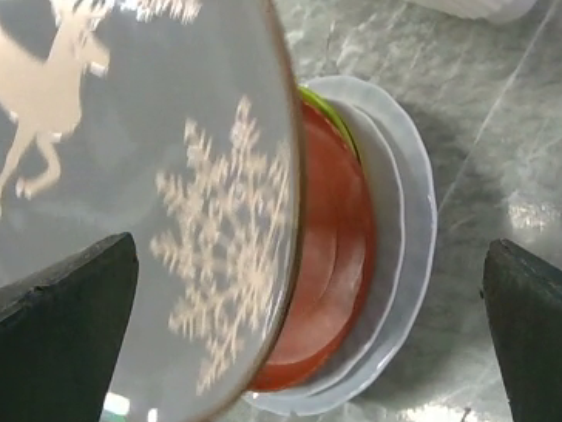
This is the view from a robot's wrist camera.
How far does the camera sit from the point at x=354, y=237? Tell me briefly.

The point at x=354, y=237 sits about 31.8cm away.

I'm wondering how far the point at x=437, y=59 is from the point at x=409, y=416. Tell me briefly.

I get 21.4cm.

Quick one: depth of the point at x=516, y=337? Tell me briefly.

I'd say 12.2cm.

